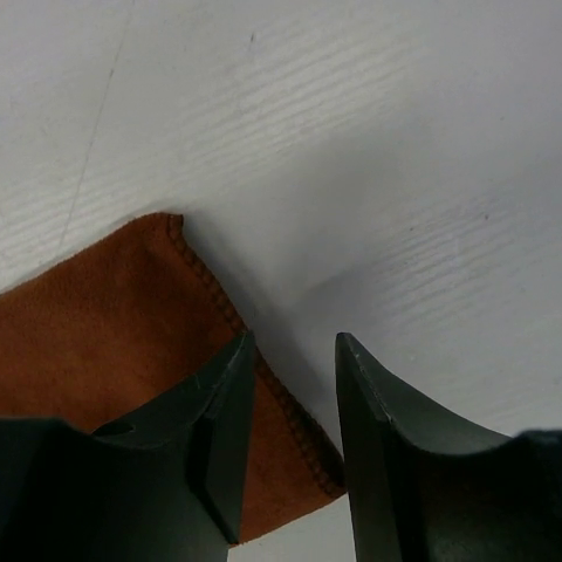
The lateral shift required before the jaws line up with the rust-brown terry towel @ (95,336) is 7.3 cm to the left.
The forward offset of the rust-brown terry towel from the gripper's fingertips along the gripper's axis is 1.2 cm.
